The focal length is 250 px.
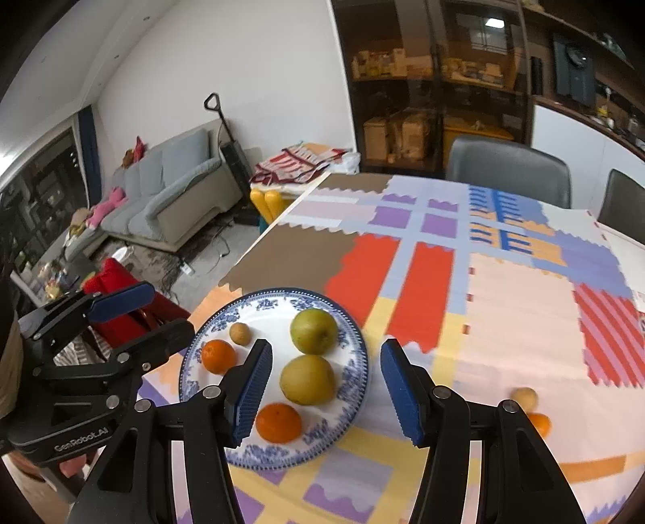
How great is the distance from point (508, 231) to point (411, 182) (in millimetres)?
250

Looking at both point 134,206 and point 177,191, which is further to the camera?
point 134,206

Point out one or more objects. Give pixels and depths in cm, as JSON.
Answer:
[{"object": "plate", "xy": [354, 387], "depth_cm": 21.6}]

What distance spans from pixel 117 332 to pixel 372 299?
50.2cm

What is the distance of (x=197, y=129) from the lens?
5.511 feet

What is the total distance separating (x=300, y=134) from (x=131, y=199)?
8.298ft

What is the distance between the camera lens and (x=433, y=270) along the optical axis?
0.32 metres

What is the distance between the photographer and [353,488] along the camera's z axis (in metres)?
0.16

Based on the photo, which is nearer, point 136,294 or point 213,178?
point 136,294

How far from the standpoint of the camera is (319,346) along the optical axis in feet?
0.77

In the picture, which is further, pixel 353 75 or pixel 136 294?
pixel 353 75

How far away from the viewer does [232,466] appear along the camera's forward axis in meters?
0.18

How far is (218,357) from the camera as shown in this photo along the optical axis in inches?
9.38

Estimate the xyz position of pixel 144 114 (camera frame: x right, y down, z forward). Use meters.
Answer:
(-2.107, -1.897, 1.820)

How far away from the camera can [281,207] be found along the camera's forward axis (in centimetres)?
120.1

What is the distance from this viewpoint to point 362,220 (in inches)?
16.86

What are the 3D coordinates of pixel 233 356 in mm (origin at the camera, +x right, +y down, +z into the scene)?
(-102, 86, 252)

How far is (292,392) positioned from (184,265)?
1.84 meters
